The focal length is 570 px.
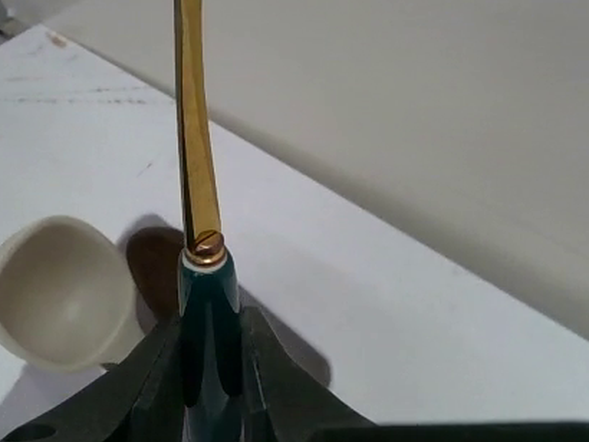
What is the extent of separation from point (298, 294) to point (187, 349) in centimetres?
21.1

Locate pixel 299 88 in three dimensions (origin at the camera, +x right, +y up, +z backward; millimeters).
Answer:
(2, 81, -354)

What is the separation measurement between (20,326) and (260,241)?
20.4 centimetres

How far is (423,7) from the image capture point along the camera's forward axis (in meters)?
0.256

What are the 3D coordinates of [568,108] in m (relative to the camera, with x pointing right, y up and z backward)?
(0.108, 0.045, -0.240)

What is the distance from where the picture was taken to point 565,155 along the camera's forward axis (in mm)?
255

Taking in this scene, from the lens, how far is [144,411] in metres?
0.079

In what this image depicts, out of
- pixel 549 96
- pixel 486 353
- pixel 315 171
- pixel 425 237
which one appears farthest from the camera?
pixel 315 171

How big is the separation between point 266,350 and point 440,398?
0.651 ft

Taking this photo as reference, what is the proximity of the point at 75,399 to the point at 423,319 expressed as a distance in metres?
0.251

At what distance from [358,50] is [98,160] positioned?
229 mm

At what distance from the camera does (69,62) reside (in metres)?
0.532

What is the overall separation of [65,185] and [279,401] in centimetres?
37.6

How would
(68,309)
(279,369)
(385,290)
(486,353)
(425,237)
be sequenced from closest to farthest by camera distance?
(279,369)
(68,309)
(486,353)
(385,290)
(425,237)

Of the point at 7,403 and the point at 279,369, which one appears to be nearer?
the point at 279,369

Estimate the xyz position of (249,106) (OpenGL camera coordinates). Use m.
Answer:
(-0.033, 0.081, -0.407)

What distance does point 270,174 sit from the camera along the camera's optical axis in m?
0.399

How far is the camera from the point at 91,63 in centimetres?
52.5

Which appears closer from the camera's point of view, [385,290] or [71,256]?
[71,256]

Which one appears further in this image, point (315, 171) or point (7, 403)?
point (315, 171)

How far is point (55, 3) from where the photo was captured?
0.533m

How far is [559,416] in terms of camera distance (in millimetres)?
271

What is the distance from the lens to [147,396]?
0.277 ft
